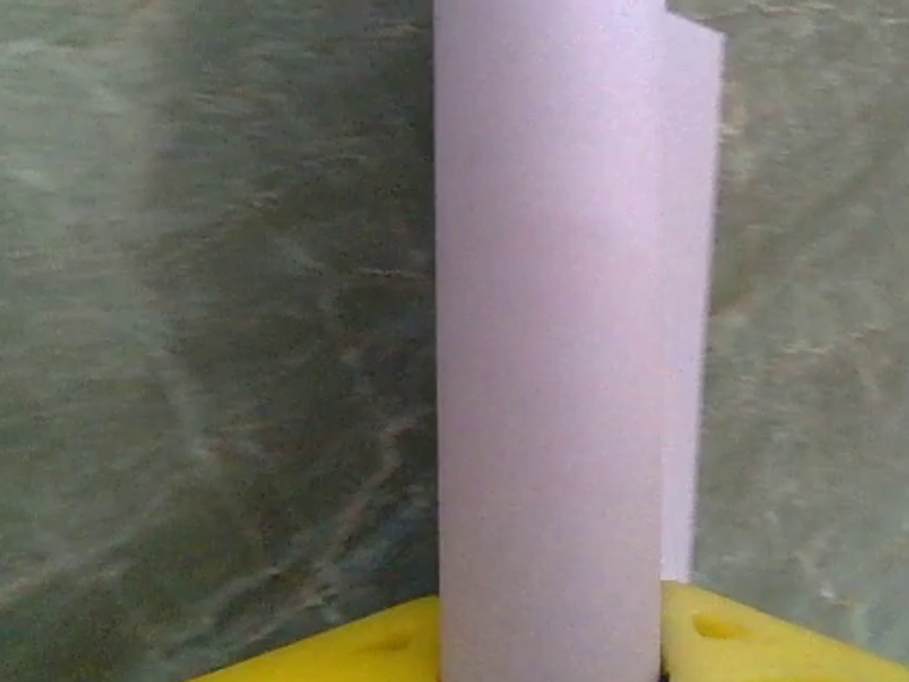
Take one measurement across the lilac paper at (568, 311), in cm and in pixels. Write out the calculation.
True span ≈ 1.8 cm
Edge pixels: (438, 311), (661, 311)
Apparent span = 661 − 438 = 223 px
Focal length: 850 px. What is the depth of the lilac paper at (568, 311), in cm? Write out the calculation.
Depth = focal length × true span / apparent span = 850 × 1.8 / 223 = 6.9 cm
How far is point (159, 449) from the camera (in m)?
0.10
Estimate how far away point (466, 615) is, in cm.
6.8
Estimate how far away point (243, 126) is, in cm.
10.1
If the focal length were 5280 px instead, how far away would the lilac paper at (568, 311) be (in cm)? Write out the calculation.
Depth = focal length × true span / apparent span = 5280 × 1.8 / 223 = 42.6 cm
